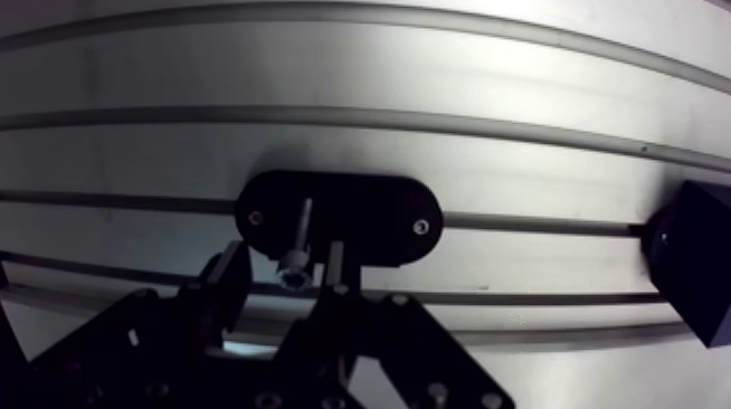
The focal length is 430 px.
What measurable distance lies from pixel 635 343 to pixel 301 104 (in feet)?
0.880

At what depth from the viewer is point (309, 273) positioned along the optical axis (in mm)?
171

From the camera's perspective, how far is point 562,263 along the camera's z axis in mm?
230

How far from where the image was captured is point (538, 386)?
26.0 cm

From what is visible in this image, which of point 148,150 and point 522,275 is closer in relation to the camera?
point 148,150

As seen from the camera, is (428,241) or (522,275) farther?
(522,275)

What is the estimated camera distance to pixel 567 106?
0.194m

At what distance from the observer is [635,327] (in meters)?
0.252

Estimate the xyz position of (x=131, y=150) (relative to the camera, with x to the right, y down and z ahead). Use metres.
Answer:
(-0.126, -0.030, 0.205)

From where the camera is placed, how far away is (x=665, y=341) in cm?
24.7

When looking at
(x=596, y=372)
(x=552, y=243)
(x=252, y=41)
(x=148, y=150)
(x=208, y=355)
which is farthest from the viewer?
(x=596, y=372)

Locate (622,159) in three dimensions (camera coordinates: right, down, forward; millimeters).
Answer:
(141, -26, 204)

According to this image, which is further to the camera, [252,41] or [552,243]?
[552,243]

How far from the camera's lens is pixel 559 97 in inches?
7.58

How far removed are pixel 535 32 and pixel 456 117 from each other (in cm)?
6.0

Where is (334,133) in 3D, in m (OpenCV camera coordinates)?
(-0.015, -0.034, 0.202)

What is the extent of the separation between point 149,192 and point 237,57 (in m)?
0.090

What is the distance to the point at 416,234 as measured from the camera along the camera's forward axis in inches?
8.24

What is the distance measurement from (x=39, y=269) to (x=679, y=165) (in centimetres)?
42.6

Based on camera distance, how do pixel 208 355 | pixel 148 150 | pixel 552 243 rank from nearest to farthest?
pixel 208 355, pixel 148 150, pixel 552 243

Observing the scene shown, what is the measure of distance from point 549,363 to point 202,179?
24.1cm

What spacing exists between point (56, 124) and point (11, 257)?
0.409ft

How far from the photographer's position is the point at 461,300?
0.244m
